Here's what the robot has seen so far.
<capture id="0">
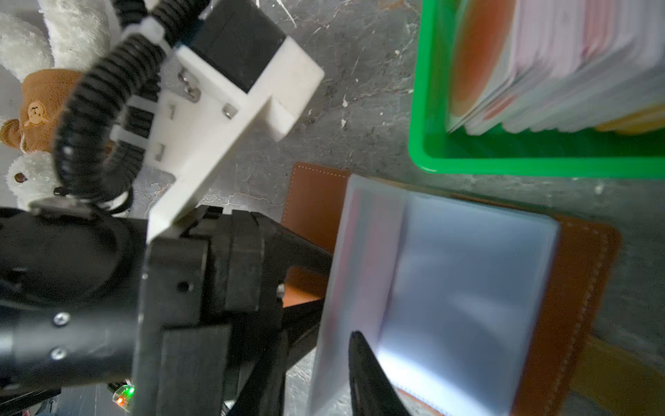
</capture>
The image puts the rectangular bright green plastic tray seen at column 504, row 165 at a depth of 7.9 centimeters.
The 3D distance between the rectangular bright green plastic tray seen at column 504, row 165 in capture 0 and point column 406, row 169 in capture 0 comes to 5.7 centimeters.
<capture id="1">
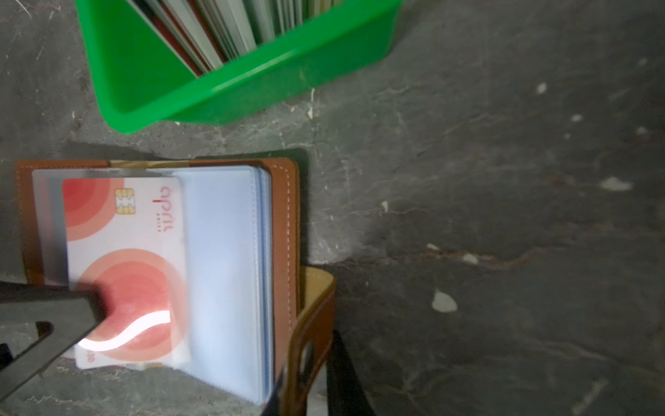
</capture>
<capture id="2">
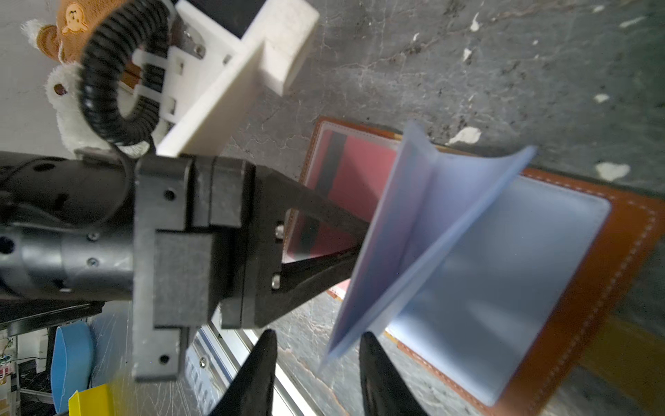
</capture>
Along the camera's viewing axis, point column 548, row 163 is 10.0 centimeters out.
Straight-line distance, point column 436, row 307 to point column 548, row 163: 7.9 centimeters.
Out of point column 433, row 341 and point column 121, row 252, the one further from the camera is point column 433, row 341.
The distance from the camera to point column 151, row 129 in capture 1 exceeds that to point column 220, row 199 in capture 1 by 2.5 centimeters.
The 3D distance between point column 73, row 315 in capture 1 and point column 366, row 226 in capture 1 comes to 13.6 centimeters.
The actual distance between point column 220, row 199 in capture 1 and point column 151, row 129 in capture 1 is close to 6.4 centimeters.
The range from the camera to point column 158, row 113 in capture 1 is 6.4 centimeters.
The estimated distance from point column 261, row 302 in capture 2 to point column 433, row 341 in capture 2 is 9.0 centimeters.
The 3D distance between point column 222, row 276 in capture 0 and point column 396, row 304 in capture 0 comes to 9.6 centimeters.
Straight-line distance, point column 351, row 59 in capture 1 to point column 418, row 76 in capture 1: 2.4 centimeters.
